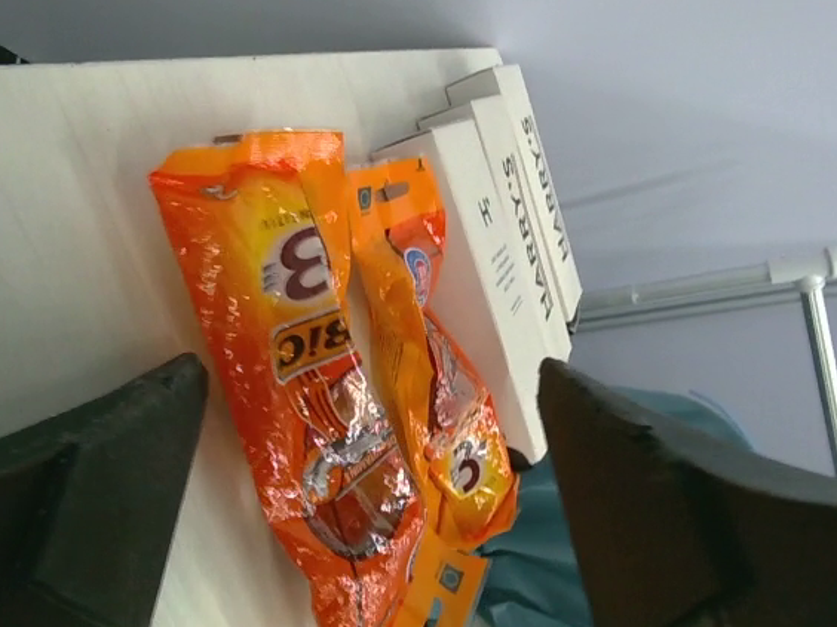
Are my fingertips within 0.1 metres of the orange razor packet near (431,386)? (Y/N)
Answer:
Y.
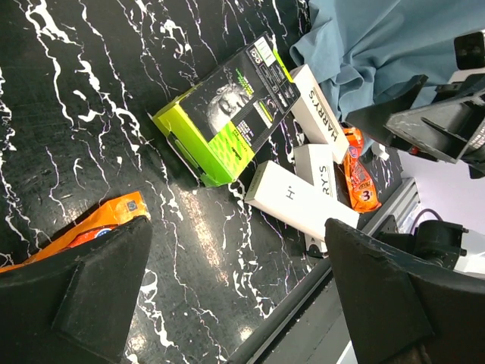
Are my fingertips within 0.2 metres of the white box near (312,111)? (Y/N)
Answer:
N.
